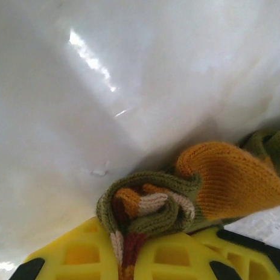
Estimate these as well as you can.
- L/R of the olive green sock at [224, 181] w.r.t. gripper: right
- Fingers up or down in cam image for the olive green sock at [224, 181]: up
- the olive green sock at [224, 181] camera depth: 9.1 centimetres
